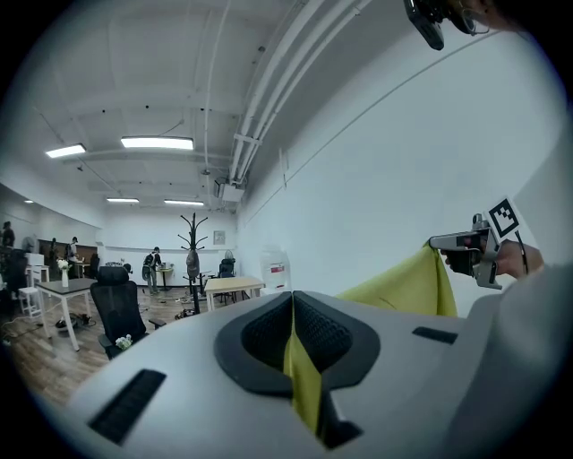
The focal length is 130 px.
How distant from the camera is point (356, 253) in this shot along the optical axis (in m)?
0.803

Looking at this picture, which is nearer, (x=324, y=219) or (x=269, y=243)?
(x=324, y=219)

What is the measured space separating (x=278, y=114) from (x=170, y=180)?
11.424 ft

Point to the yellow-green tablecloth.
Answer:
[304,381]

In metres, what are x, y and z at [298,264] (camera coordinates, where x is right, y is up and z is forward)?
(0.105, -0.383, 1.382)

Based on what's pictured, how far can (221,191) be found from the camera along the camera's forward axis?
3.148 meters

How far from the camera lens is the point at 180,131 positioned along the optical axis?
1.836m

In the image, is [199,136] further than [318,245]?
Yes

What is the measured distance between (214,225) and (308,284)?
4553mm

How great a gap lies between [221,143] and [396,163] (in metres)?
3.068

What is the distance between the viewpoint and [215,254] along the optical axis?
4.522m

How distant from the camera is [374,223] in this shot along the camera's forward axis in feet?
2.312

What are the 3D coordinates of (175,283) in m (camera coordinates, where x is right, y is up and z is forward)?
(-4.116, -2.044, 3.841)

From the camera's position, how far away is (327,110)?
1.014 metres

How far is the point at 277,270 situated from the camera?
1.479 metres

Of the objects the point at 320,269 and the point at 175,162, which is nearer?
the point at 320,269

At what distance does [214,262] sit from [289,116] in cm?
486.3

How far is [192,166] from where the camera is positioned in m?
2.763
